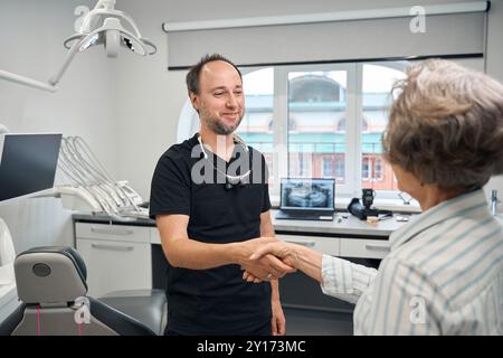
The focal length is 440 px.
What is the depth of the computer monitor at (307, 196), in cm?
294.9
